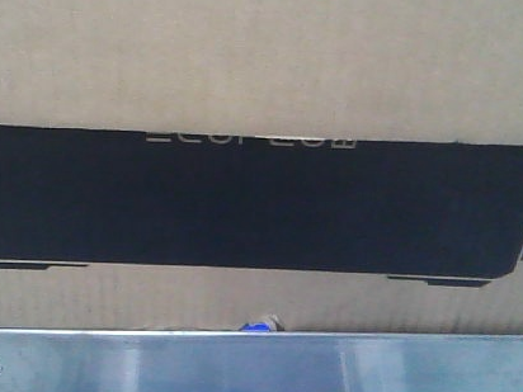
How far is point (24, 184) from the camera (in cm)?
25.9
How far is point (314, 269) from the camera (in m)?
0.28
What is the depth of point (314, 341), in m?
0.30
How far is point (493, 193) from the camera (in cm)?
25.9
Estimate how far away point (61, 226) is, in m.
0.27
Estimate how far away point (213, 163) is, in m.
0.25
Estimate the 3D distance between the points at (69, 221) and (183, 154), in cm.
6.0
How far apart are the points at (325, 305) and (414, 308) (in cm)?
4.2
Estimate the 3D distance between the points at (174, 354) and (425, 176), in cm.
14.4
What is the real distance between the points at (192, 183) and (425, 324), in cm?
13.6
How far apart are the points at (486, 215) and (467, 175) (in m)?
0.02
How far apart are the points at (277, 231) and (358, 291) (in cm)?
5.2
